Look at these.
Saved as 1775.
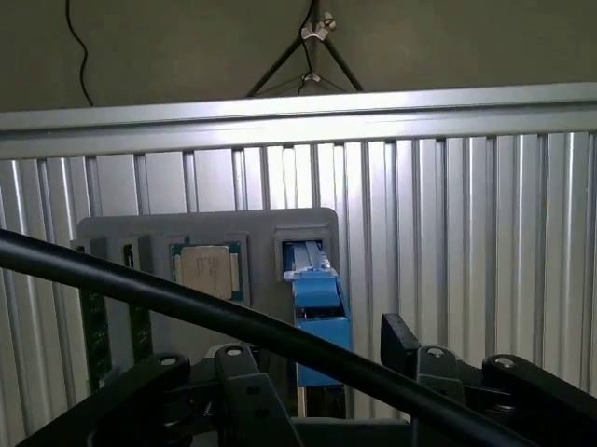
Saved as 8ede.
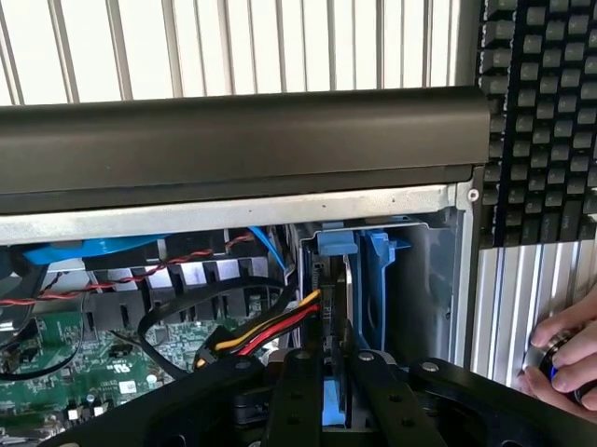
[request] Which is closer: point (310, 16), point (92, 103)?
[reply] point (92, 103)
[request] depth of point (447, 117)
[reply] about 14.1 cm
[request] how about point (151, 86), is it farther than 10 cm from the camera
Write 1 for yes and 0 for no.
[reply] 1
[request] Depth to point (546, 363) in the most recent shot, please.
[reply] about 36.9 cm
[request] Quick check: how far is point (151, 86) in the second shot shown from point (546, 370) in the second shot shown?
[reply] about 45.6 cm
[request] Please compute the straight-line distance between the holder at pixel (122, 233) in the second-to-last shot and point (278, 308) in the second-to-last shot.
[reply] about 13.5 cm
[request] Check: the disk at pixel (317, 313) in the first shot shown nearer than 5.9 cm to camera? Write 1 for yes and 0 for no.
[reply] 0
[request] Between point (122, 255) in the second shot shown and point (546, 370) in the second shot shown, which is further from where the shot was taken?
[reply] point (546, 370) in the second shot shown
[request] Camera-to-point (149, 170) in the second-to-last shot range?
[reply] about 28.9 cm
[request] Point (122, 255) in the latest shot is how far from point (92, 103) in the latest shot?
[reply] about 10.1 cm
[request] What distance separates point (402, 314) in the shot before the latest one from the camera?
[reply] about 29.9 cm
